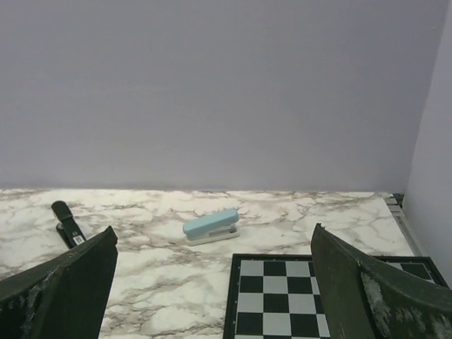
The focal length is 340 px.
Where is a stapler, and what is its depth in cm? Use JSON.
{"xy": [216, 227], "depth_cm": 62.8}
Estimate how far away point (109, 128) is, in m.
0.77
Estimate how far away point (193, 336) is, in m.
0.47
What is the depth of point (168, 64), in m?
0.68
